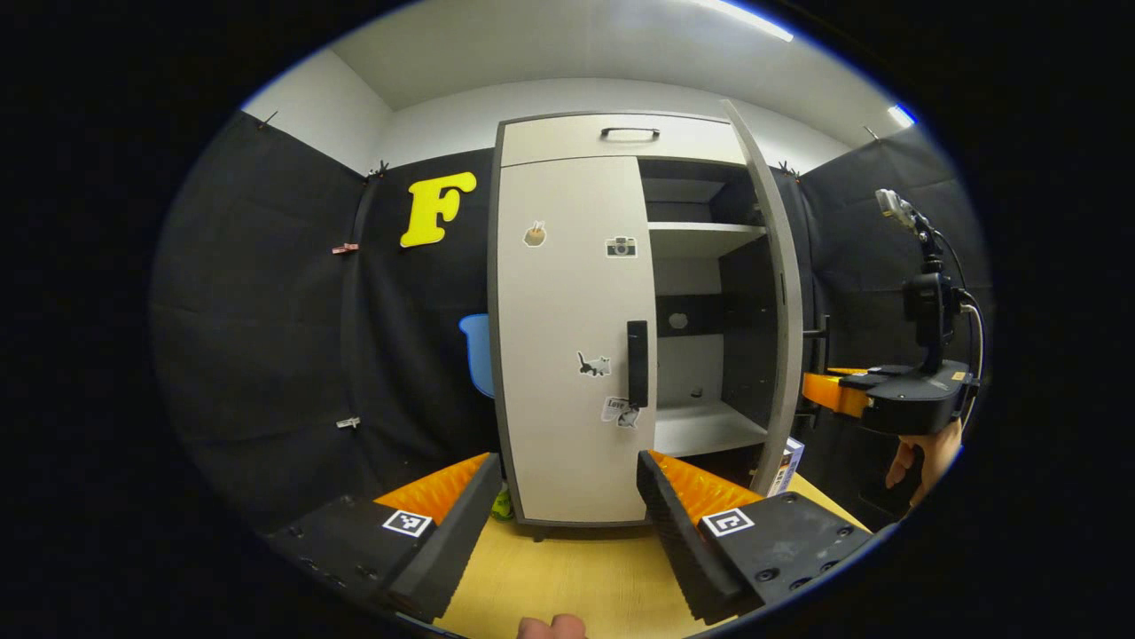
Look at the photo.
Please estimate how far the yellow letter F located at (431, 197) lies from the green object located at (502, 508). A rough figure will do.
about 1.17 m
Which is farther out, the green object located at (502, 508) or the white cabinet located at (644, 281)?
the green object
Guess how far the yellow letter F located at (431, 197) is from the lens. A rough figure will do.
about 0.87 m
